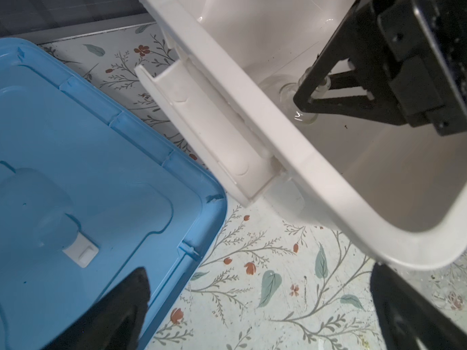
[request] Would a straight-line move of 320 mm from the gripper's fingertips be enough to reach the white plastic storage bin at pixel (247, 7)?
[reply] yes
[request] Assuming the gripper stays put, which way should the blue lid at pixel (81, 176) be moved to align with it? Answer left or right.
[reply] right
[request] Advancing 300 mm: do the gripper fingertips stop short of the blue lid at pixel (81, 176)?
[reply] no
